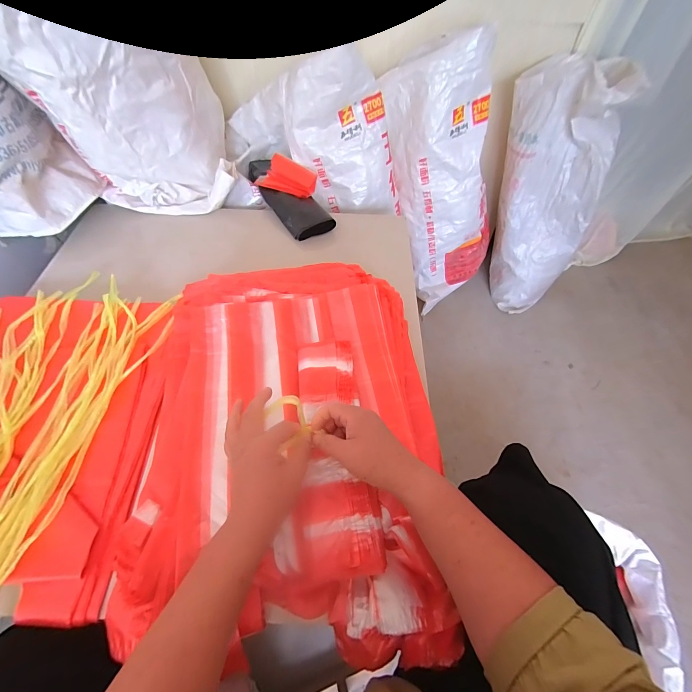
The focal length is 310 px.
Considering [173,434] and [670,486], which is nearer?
[173,434]

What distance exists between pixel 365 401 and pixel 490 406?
0.689 meters

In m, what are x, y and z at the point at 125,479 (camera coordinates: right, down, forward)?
(-0.316, 0.192, 0.447)

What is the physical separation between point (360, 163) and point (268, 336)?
54.7 centimetres

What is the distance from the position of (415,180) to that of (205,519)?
92.5cm

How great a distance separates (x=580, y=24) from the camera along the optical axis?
806 mm

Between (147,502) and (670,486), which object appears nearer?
(147,502)

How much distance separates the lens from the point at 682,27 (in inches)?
32.69

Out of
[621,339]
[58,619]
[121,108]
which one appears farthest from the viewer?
[621,339]

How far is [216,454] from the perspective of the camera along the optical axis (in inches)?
16.85

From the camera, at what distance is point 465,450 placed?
0.926 meters

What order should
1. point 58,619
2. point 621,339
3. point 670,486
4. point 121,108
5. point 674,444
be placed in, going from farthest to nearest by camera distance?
1. point 621,339
2. point 674,444
3. point 670,486
4. point 121,108
5. point 58,619

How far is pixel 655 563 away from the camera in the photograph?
0.563 meters

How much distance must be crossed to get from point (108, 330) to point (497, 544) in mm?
650

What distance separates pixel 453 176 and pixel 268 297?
0.658 meters

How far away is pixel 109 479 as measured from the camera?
0.443 m

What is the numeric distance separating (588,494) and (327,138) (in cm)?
114.9

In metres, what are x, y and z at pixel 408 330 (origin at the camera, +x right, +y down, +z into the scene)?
(0.120, -0.029, 0.602)

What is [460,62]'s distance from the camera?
69.3cm

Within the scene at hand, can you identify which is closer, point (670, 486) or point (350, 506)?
point (350, 506)

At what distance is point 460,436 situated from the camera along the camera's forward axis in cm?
95.6

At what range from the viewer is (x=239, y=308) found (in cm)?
52.3

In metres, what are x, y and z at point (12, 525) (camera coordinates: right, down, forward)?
(-0.414, 0.223, 0.388)
